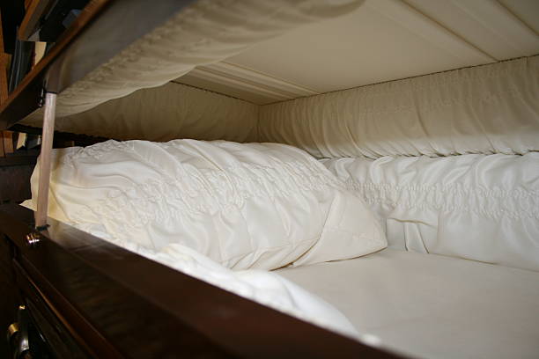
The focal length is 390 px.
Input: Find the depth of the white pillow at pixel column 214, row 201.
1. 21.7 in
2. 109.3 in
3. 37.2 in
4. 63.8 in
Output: 1.
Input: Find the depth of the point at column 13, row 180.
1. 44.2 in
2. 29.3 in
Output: 2.
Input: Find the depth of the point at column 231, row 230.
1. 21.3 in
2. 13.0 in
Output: 1.
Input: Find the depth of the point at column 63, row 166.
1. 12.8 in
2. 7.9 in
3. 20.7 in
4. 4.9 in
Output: 3.
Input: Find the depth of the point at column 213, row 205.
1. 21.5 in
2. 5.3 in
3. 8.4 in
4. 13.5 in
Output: 1.
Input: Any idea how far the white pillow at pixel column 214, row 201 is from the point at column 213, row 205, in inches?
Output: 0.3 in
